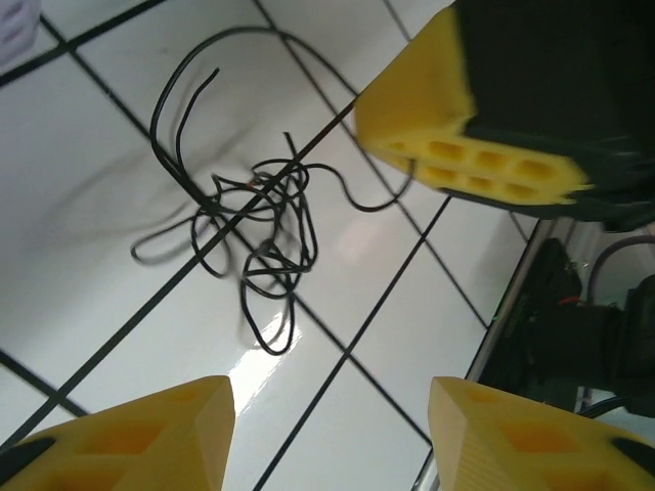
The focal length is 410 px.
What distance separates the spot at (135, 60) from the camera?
18.1 centimetres
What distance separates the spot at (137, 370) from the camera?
17.1 centimetres
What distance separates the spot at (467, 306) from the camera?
30.4 centimetres
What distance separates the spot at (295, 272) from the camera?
21.8 centimetres
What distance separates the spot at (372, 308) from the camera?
25.0 centimetres
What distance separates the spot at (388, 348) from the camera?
25.4 centimetres
